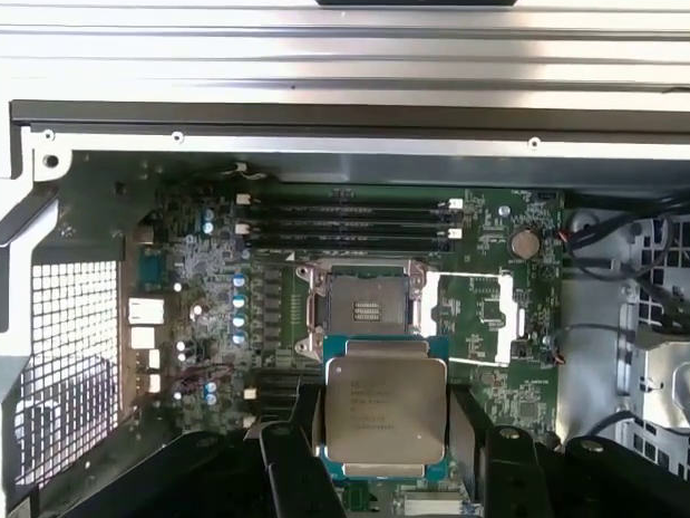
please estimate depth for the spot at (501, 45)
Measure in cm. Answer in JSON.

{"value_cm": 34.1}

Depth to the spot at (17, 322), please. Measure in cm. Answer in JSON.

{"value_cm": 18.9}

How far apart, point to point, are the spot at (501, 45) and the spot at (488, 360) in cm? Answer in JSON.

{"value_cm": 24.2}

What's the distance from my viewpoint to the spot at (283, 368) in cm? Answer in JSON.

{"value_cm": 32.3}

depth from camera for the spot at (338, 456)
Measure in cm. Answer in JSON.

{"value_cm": 15.7}

